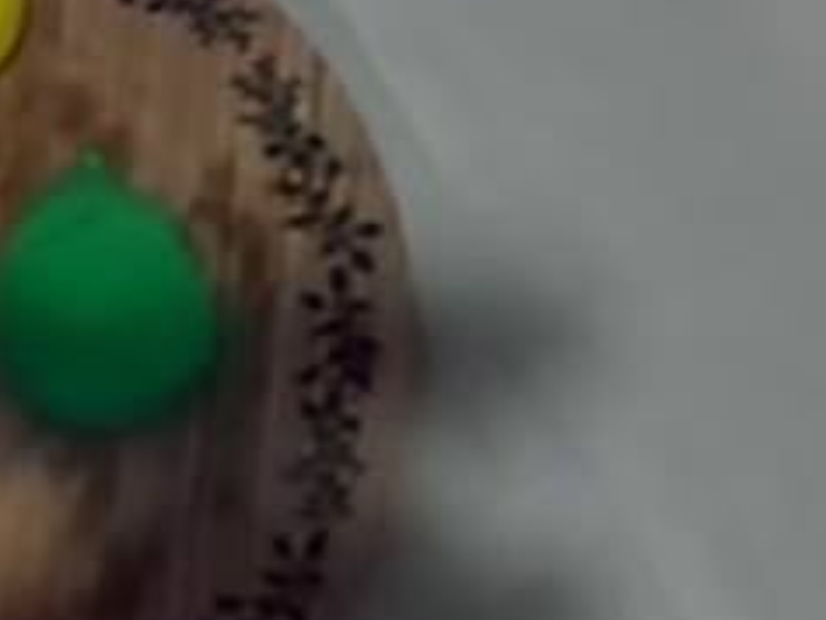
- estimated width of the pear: 66 mm
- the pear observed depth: 341 mm
